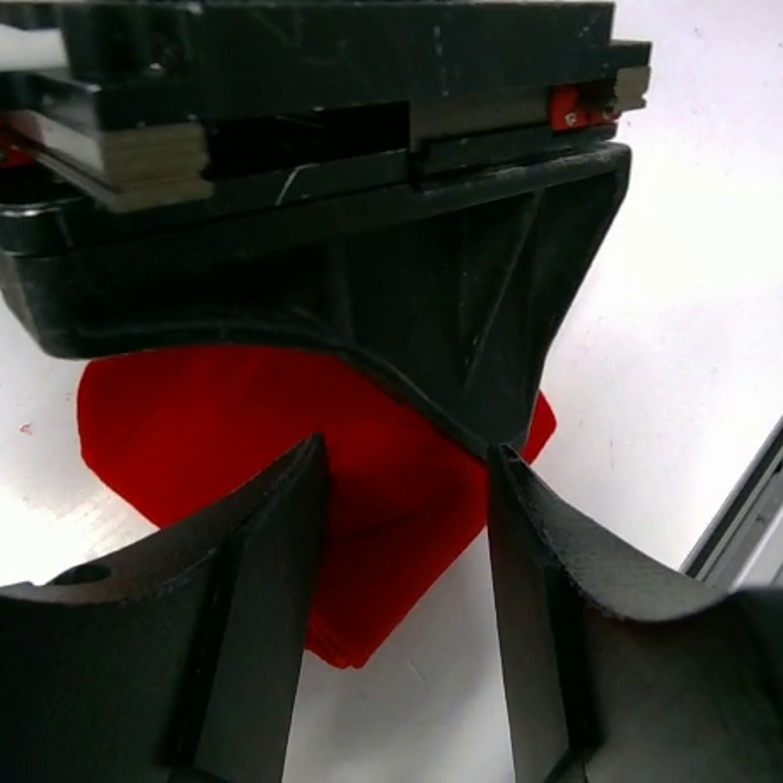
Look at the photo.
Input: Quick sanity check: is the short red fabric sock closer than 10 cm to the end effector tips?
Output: yes
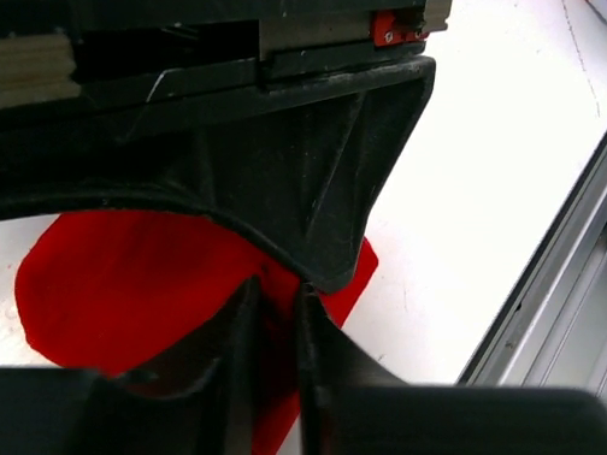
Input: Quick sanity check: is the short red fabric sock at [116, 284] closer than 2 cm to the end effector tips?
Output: no
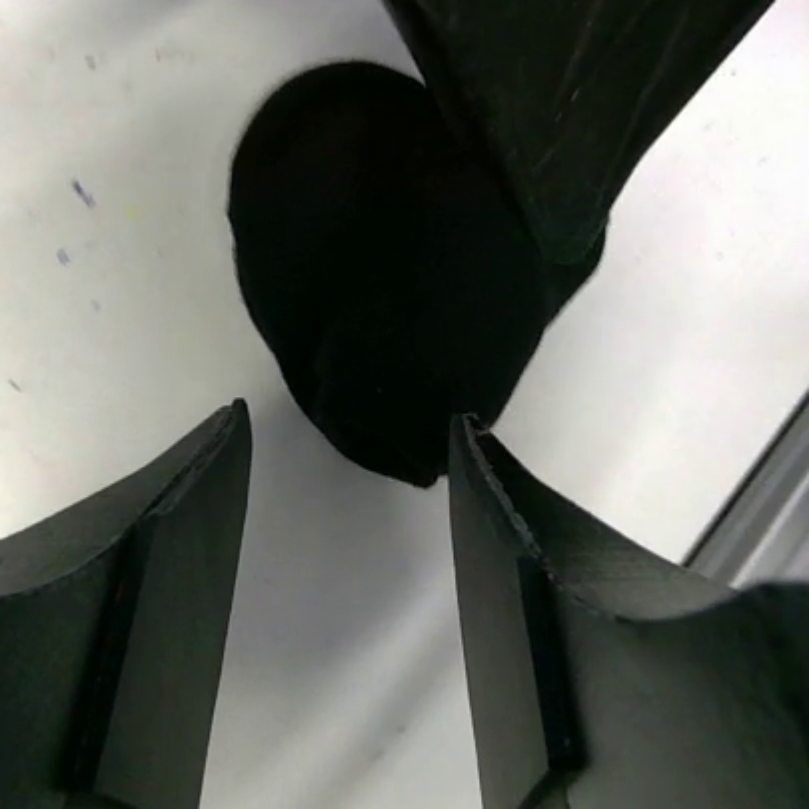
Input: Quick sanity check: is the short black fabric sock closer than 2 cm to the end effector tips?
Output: no
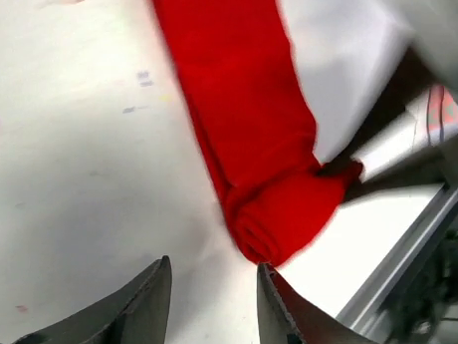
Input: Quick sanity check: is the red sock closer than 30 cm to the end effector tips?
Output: yes
